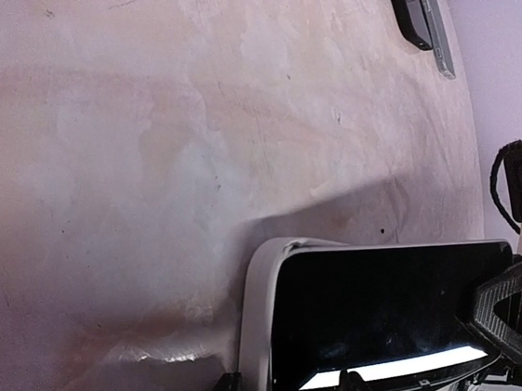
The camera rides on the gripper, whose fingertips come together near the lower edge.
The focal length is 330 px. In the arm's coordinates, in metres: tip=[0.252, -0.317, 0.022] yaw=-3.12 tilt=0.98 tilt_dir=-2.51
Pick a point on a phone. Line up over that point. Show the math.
Phone: at (441, 50)
Spot straight below the gripper: (283, 383)
Gap right in the image ≈ 0.291 m
Gap up in the image ≈ 0.261 m
Image right, in the arm's axes = (cos(yaw), sin(yaw)) = (cos(-3.12), sin(-3.12)) = (-1.000, -0.022)
Image up, in the arm's axes = (-sin(yaw), cos(yaw)) = (0.022, -1.000)
Move = gap right * image right + gap up * image up = 0.291 * (-1.000, -0.022) + 0.261 * (0.022, -1.000) = (-0.285, -0.267) m
Target = tip + move = (0.252, -0.317) + (-0.285, -0.267) = (-0.033, -0.584) m
Distance to move = sqrt((-0.285)^2 + (-0.267)^2) = 0.391 m
Lined up to begin with (within 0.02 m)? 0.391 >= 0.02, so no
